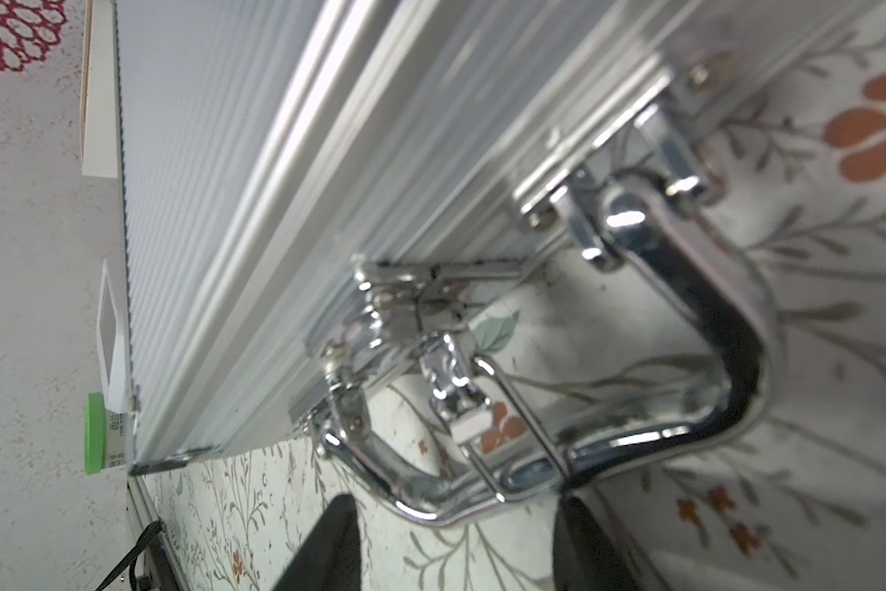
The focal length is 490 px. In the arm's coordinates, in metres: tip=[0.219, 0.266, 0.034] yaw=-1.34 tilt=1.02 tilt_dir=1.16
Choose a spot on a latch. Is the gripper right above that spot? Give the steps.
Latch: pixel (443, 380)
Spot straight below the gripper: (506, 511)
Gap right in the picture: about -0.001 m
Gap up in the picture: about 0.027 m
Picture right, in the arm's axes = (cos(yaw), sin(yaw)) = (cos(-1.34), sin(-1.34)) = (0.229, -0.973)
Picture up, in the arm's axes = (-sin(yaw), cos(yaw)) = (0.973, 0.229)
Move = gap right * picture right + gap up * picture up = -0.001 * (0.229, -0.973) + 0.027 * (0.973, 0.229) = (0.026, 0.007) m
Goal = tip + move = (0.219, 0.266) + (0.026, 0.007) = (0.245, 0.273) m
Distance to move = sqrt(0.026^2 + 0.007^2) = 0.027 m
Lined up (within 0.02 m)? 0.027 >= 0.02, so no
